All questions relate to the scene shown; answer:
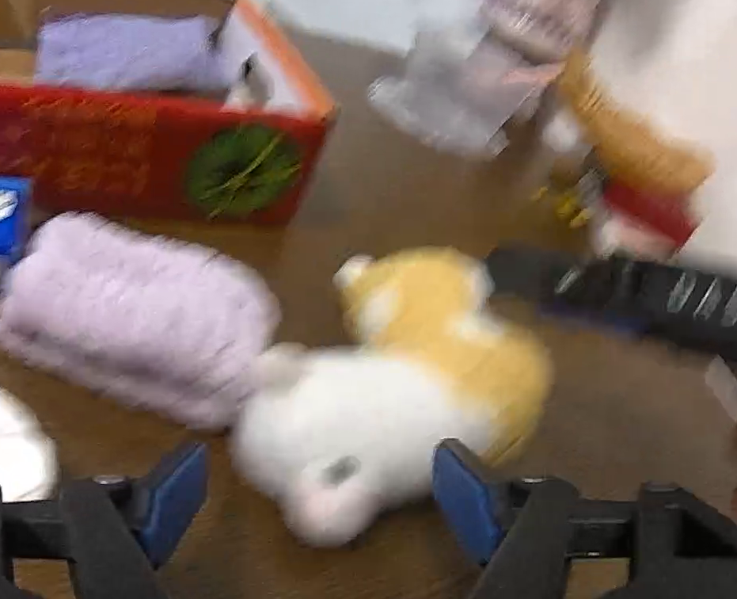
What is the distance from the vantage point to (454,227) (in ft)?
1.331

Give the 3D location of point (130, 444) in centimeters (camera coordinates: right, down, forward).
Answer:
(-8.1, 5.0, 18.7)

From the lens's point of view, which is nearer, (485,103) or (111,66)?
(111,66)

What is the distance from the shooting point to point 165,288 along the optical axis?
0.624 ft

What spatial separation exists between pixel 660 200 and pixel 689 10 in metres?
0.256

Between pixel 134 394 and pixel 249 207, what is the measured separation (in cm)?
13.5

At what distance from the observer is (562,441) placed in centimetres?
28.0

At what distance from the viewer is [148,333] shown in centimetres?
17.8

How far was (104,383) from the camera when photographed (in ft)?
0.626

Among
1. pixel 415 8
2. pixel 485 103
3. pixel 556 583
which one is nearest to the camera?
pixel 556 583

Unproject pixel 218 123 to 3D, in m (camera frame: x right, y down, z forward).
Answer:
(-0.067, -0.080, 0.253)

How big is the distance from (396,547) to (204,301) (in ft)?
0.362

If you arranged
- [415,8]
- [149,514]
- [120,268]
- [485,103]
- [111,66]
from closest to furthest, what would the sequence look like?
[149,514]
[120,268]
[111,66]
[485,103]
[415,8]

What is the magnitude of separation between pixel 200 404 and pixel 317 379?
0.049m

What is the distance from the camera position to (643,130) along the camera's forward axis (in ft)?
1.829

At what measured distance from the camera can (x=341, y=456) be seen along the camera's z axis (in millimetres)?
166

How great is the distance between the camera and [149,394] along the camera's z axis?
193mm

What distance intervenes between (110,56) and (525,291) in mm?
327

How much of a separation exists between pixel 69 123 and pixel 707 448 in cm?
40.3

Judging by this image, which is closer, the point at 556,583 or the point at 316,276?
the point at 556,583

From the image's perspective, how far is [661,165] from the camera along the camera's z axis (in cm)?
47.2

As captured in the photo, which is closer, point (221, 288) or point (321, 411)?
point (321, 411)

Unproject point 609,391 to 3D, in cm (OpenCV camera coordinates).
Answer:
(14.5, 5.4, 33.1)
